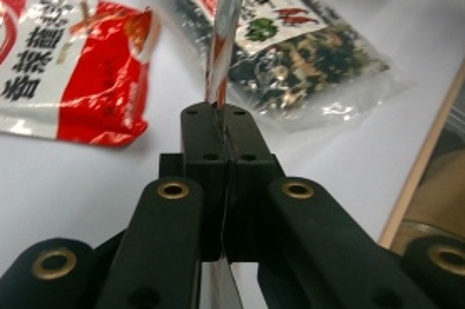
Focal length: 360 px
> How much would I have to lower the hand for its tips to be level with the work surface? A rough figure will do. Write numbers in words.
Fourteen centimetres
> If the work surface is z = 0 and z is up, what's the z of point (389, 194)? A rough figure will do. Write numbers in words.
Zero centimetres
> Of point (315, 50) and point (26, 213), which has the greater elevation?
Point (315, 50)
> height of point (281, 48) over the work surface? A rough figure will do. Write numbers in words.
Three centimetres
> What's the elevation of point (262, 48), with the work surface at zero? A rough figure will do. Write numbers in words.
Three centimetres
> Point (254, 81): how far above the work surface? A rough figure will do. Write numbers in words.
Two centimetres
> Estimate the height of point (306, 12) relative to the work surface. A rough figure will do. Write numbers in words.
Two centimetres
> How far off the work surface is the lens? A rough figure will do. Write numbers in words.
Twenty-three centimetres
